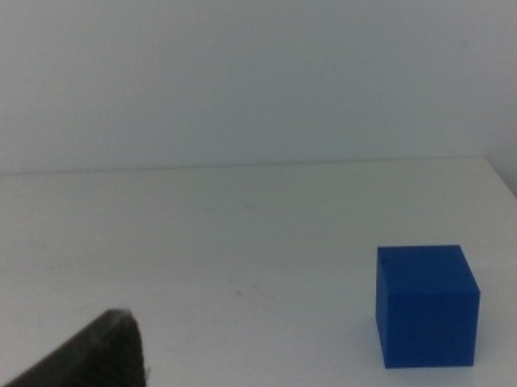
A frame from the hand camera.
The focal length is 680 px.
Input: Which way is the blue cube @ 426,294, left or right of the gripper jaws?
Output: right
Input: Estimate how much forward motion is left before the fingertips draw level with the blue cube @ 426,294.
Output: 0.217 m
